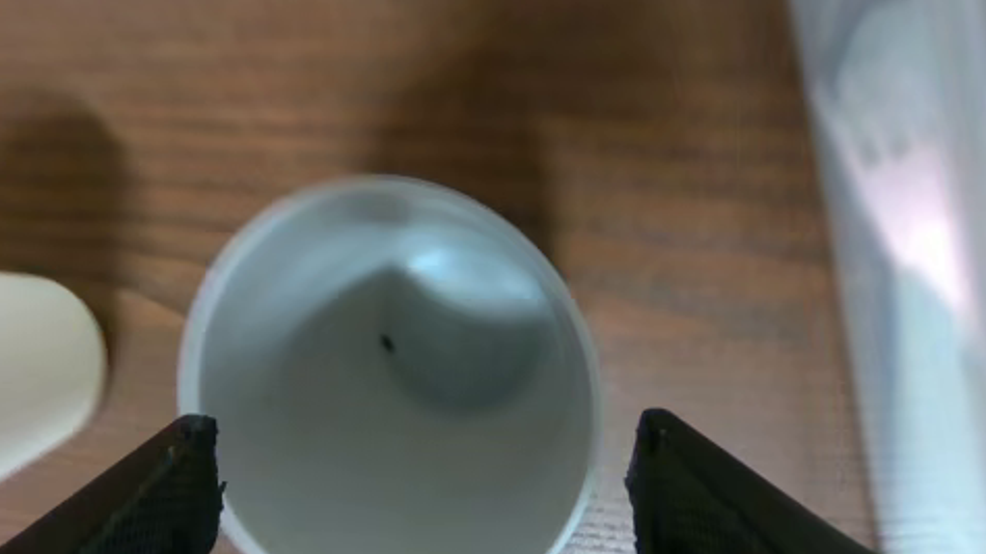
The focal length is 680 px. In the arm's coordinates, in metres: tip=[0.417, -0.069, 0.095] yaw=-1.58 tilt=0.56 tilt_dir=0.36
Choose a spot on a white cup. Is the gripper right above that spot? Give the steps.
White cup: at (389, 370)
Spot straight below the gripper: (483, 350)
Gap right in the image ~ -0.027 m
Gap up in the image ~ -0.006 m
Image right, in the arm's axes = (cos(yaw), sin(yaw)) = (cos(-1.58), sin(-1.58)) = (-0.009, -1.000)
Image up, in the arm's axes = (-sin(yaw), cos(yaw)) = (1.000, -0.009)
Move = gap right * image right + gap up * image up = -0.027 * (-0.009, -1.000) + (-0.006) * (1.000, -0.009) = (-0.006, 0.027) m
Target = tip + move = (0.417, -0.069) + (-0.006, 0.027) = (0.411, -0.042) m
Length of the move = sqrt((-0.006)**2 + 0.027**2) = 0.028 m
Lined up (within 0.02 m)? 0.028 >= 0.02, so no
